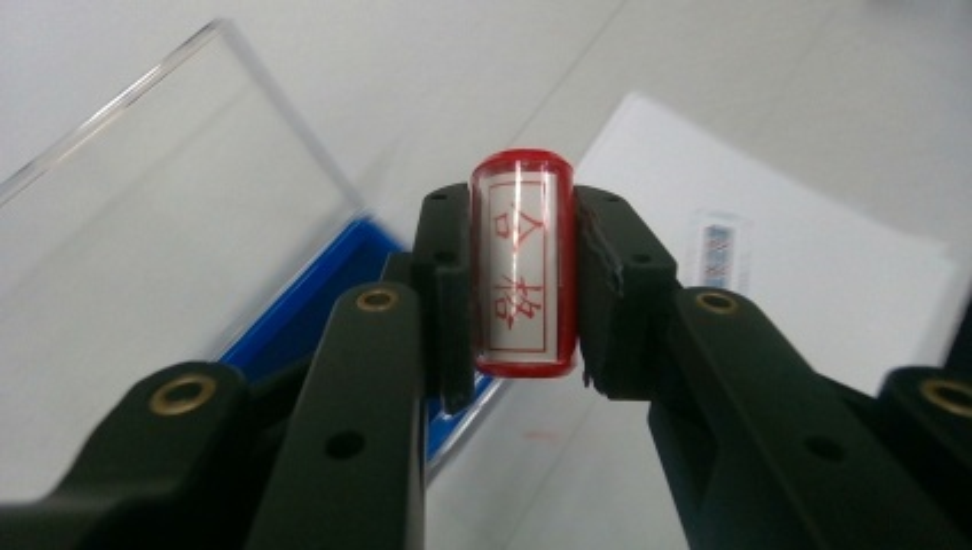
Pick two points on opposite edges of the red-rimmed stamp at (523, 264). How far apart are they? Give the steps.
Real span ≈ 4.6 cm
Endpoints: (523, 150), (523, 376)
Span in pixels = 376 - 150 = 226 px
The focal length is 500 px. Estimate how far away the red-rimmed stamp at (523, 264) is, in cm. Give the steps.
Depth = focal length · real span / span in pixels = 500 · 4.6 / 226 = 10.2 cm
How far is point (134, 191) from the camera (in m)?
0.219
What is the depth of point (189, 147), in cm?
22.6
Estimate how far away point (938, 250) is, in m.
0.216
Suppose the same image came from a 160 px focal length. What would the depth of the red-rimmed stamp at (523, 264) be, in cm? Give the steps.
Depth = focal length · real span / span in pixels = 160 · 4.6 / 226 = 3.3 cm
